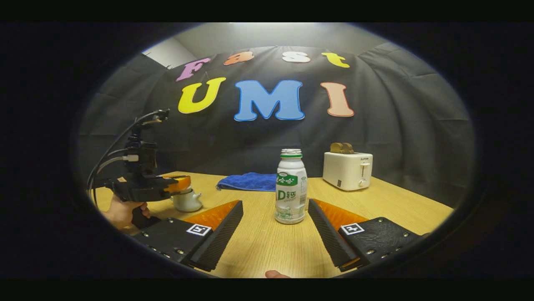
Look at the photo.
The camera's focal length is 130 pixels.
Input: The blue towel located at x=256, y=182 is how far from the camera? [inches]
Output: 19.0
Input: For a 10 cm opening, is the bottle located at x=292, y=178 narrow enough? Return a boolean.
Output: true
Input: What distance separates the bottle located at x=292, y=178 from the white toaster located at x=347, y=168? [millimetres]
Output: 284
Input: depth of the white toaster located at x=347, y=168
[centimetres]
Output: 37.5
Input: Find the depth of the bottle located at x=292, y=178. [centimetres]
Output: 22.1
